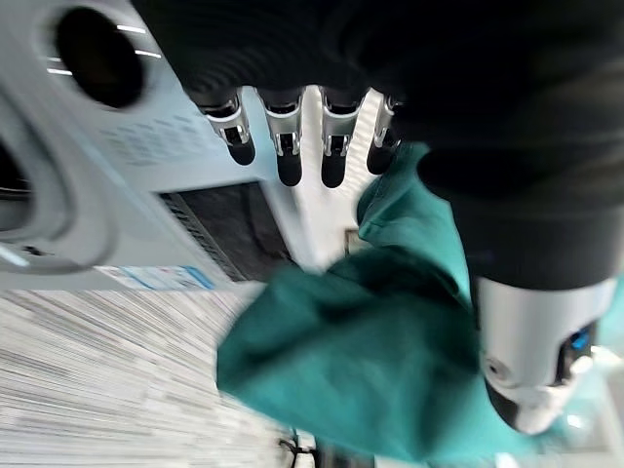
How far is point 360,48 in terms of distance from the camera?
66 mm

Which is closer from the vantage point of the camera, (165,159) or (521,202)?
(521,202)

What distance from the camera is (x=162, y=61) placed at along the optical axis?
185mm

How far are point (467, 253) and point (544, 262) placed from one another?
18mm

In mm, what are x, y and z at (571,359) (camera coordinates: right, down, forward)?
(66, 28, 80)

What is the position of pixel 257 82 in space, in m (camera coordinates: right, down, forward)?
(-0.017, -0.048, 0.087)

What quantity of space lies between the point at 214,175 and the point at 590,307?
25.2 centimetres

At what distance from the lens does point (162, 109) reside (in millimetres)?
211

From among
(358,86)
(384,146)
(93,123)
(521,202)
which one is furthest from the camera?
(93,123)

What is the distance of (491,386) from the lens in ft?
0.338

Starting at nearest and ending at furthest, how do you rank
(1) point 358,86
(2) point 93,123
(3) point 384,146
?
(1) point 358,86 < (3) point 384,146 < (2) point 93,123

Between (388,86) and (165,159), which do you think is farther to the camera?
(165,159)

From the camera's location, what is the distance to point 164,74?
0.191 m

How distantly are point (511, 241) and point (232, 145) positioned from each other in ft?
0.467

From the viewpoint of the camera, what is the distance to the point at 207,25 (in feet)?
0.241

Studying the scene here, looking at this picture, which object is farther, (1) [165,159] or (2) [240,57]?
(1) [165,159]

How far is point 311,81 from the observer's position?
0.085 meters

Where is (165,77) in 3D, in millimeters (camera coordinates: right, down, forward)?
(-97, -110, 193)

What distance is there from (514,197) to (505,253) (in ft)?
0.053

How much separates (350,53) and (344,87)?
0.061ft

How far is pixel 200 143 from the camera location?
232 mm

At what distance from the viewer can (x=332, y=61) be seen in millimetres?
78

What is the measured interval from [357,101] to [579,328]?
104 mm
